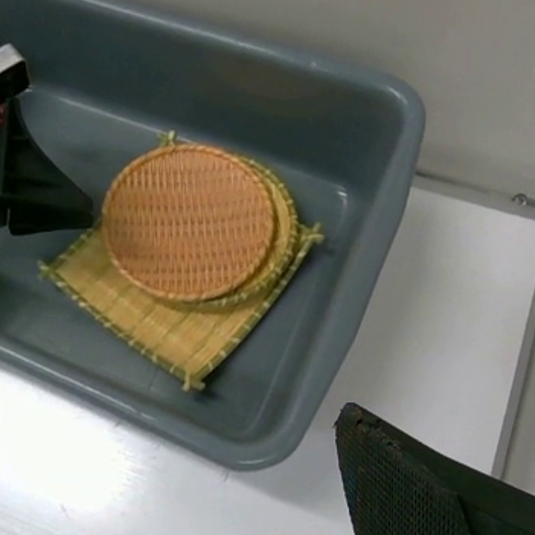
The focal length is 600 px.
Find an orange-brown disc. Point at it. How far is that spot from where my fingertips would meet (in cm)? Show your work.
Where the fingertips would meet: at (162, 414), depth ≈ 14.9 cm
Orange-brown disc: at (188, 220), depth ≈ 64.1 cm
Forward = object depth − fingertip depth = 64.1 − 14.9 = 49.2 cm
Right of the fingertips ≈ 0.8 cm
Down from the fingertips ≈ -14.4 cm
Straight-line distance = √(forward² + right² + down²) = √(49.2² + 0.8² + (-14.4)²) = 51.3 cm
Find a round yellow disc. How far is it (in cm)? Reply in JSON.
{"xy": [290, 227], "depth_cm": 61.9}
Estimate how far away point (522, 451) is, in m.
0.55
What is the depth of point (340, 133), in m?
0.60
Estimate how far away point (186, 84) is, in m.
0.64
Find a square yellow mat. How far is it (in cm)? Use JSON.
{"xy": [172, 337], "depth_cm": 61.1}
